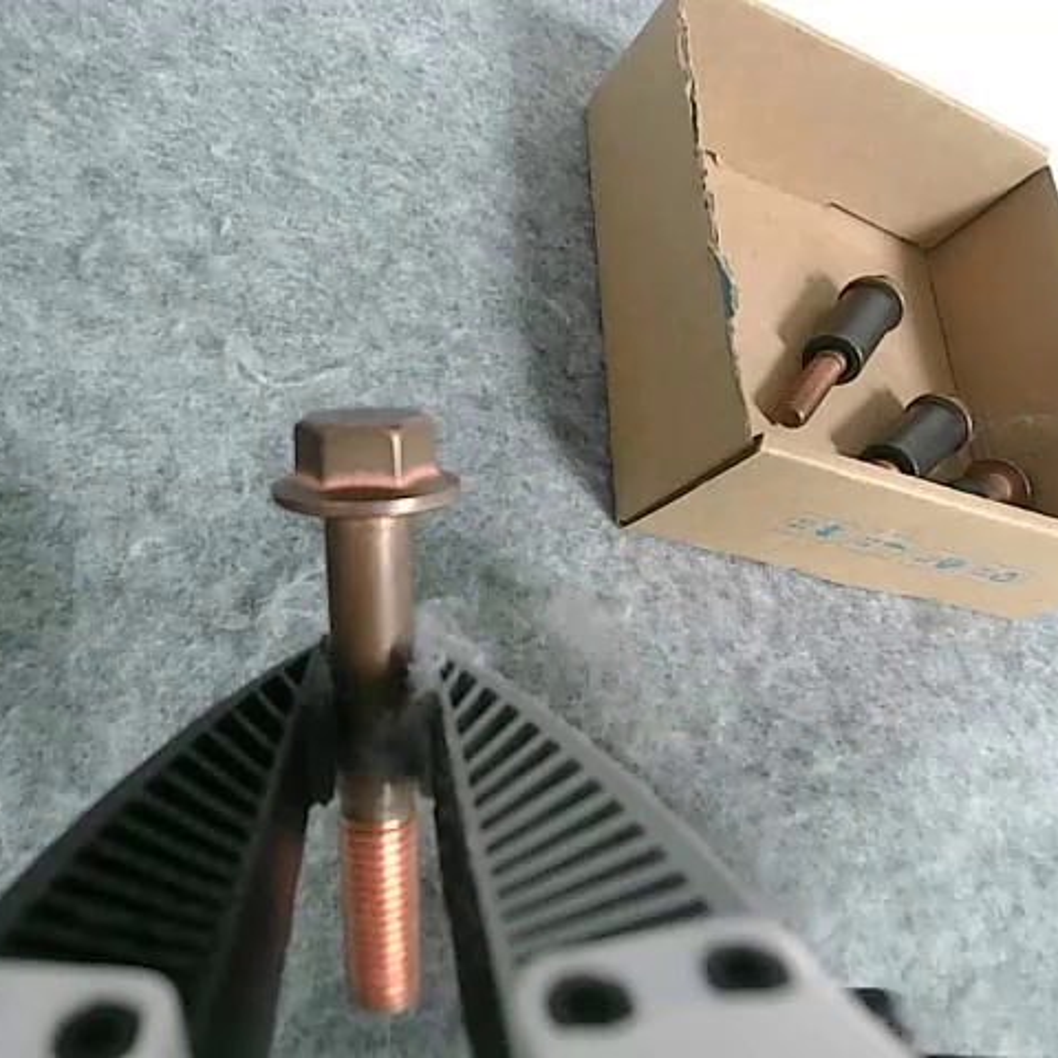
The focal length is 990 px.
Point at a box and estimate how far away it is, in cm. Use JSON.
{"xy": [772, 166], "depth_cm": 33.3}
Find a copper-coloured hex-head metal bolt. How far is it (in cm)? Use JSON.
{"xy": [865, 309], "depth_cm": 30.8}
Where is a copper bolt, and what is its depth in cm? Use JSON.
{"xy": [827, 369], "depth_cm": 29.6}
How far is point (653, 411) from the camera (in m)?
0.245
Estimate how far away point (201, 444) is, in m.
0.209
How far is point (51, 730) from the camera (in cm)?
17.5
